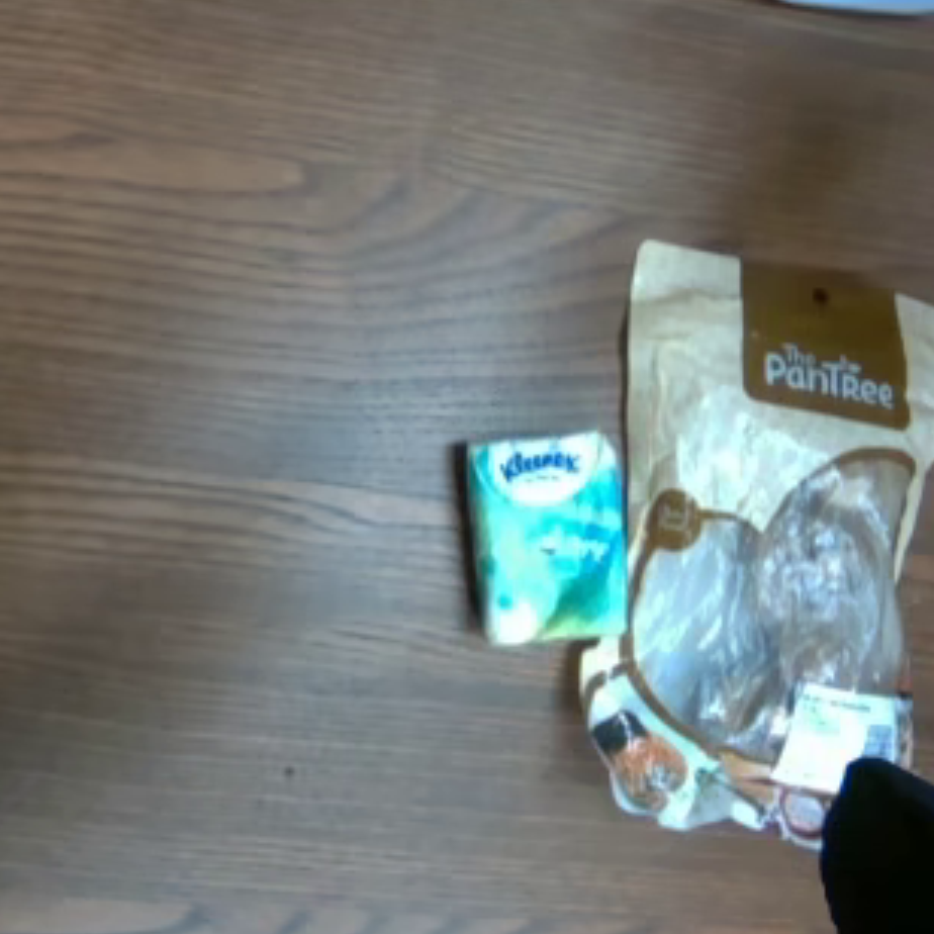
(1) How wide does the hand have to open to take the teal packet at 547,480? Reply in plain English.
Solution: Around 5.4 centimetres across.
(2) If I'm looking through this camera, how far away is the teal packet at 547,480? Reply in plain English.
Solution: The camera is 36.0 centimetres from the teal packet at 547,480.
